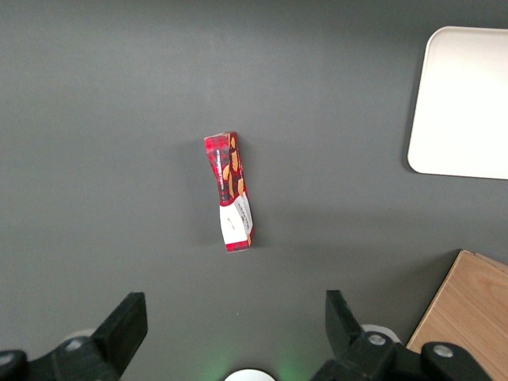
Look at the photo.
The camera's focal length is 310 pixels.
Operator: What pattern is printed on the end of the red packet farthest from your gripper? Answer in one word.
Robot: Plaid
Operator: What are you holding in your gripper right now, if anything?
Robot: You are not holding anything; the gripper is empty.
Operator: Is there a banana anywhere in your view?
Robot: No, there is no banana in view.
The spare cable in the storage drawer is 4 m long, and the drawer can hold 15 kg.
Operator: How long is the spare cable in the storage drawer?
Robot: 4 m
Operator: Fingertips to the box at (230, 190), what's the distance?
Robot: Roughly 39.0 cm
